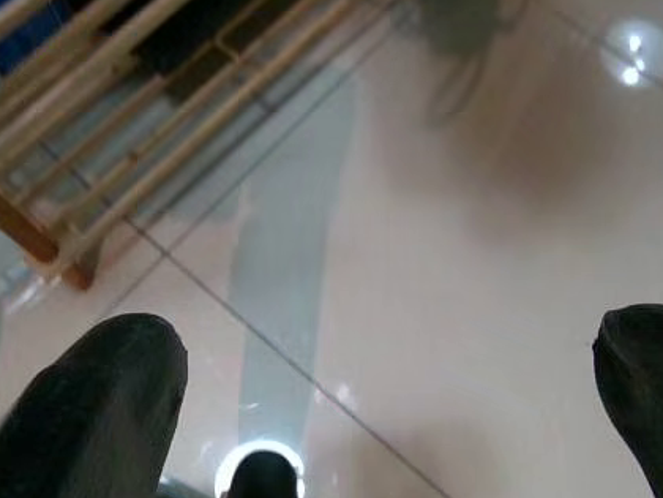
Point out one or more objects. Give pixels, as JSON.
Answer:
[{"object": "floor", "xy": [498, 274]}]

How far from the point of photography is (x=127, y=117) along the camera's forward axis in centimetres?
67.1

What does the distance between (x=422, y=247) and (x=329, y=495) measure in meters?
0.279

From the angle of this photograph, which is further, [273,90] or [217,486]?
[273,90]

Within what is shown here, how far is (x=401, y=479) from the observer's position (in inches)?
25.15

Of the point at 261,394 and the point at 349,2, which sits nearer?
the point at 261,394

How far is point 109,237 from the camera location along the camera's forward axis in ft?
2.224

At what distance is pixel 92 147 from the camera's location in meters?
0.669

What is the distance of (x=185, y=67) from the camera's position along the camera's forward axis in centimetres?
70.7

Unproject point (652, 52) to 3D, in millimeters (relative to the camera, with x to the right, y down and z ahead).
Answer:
(411, -250, 828)

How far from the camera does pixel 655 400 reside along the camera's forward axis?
8.3cm

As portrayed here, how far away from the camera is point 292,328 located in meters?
0.673

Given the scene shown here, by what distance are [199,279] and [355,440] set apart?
232 mm

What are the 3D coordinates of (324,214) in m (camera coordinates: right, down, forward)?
(-0.007, -0.038, 0.706)

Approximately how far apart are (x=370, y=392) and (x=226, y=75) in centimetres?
38.2

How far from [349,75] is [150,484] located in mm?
706

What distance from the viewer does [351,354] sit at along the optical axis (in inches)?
26.36
